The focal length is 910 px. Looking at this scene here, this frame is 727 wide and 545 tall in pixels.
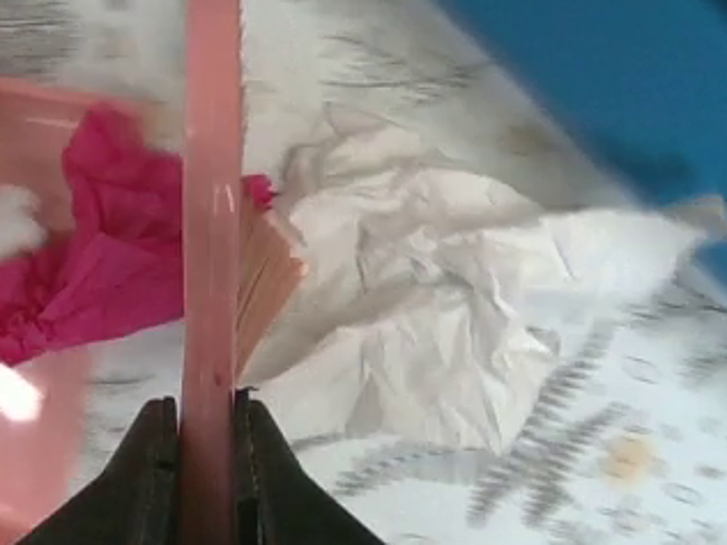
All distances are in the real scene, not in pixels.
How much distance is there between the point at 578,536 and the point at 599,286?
0.280 feet

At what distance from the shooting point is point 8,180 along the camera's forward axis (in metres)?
0.258

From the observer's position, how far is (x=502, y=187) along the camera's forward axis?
0.280m

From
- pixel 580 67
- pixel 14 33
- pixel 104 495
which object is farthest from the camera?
pixel 580 67

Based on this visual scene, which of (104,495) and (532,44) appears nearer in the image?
(104,495)

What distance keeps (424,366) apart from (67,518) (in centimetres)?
20.4

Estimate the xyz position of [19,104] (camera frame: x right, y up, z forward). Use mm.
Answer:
(-101, 50, 256)

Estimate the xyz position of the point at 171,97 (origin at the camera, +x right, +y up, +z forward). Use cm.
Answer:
(-5.7, 5.2, 26.5)

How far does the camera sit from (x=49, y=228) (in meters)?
0.261

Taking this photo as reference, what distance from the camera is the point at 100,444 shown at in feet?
0.905

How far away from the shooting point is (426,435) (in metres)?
0.288

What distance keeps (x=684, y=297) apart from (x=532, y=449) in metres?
0.067

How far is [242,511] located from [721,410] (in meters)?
0.249

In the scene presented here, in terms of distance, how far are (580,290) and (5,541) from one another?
19.4 centimetres

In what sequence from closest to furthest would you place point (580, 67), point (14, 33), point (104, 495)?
1. point (104, 495)
2. point (14, 33)
3. point (580, 67)

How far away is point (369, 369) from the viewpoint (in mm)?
283

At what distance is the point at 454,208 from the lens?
278 mm

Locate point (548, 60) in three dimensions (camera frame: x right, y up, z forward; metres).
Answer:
(0.052, 0.061, 0.274)

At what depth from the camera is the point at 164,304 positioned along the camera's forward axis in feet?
0.844

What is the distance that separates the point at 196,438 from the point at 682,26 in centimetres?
21.9

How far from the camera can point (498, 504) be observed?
11.83 inches

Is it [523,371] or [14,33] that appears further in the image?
[523,371]
